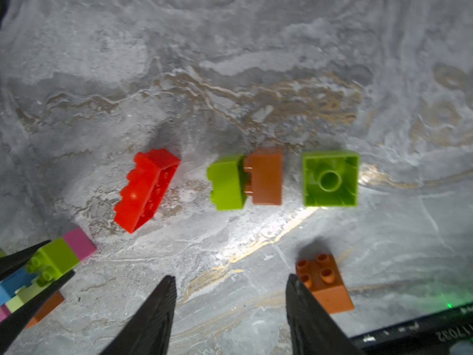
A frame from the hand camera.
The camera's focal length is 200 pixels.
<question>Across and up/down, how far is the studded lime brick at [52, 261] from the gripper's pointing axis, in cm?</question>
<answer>left: 16.9 / down: 6.3</answer>
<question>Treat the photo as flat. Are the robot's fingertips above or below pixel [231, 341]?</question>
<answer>Above</answer>
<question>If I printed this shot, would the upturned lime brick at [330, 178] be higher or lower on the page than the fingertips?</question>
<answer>Higher</answer>
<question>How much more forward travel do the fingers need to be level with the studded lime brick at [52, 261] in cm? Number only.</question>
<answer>6.8</answer>
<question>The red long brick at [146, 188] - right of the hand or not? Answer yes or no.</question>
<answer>No</answer>
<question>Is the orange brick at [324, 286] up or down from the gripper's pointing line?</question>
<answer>down</answer>
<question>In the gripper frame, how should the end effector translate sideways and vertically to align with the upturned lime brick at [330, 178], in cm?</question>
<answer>right: 6.3 / up: 2.8</answer>
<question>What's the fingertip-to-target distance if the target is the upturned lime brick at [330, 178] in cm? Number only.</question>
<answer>8.6</answer>
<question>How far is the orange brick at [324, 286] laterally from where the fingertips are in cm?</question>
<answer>right: 6.2</answer>
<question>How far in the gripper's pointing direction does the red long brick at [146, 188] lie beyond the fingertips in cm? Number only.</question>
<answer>6.2</answer>
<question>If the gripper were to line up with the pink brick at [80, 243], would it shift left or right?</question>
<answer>left</answer>
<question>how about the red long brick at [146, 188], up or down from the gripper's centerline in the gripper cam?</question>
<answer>up</answer>
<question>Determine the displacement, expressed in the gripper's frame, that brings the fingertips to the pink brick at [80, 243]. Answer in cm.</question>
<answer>left: 16.2 / down: 6.8 / forward: 9.3</answer>
